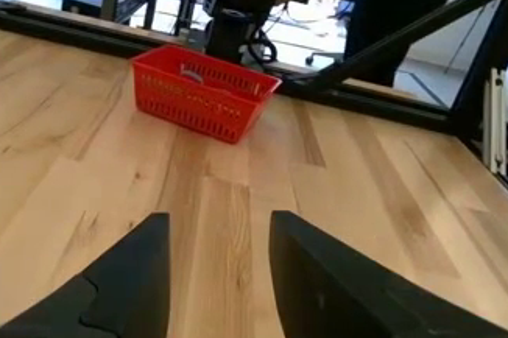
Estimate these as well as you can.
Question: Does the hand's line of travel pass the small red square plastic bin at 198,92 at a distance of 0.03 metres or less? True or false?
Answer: false

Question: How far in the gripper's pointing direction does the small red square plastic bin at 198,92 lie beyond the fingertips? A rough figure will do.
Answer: About 0.43 metres, forward only.

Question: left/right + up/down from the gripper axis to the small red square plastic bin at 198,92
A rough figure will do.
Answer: The gripper should go 0.01 metres right and 0.07 metres down.

